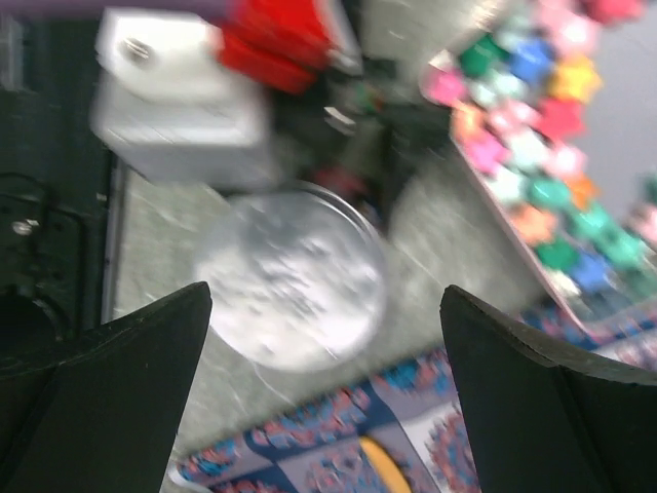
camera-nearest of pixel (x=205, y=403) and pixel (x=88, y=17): Pixel (x=88, y=17)
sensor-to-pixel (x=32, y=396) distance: 6.5 cm
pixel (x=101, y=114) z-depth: 9.6 cm
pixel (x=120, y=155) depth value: 10.2 cm
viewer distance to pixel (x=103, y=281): 30.9 cm
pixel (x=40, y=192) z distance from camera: 28.1 cm
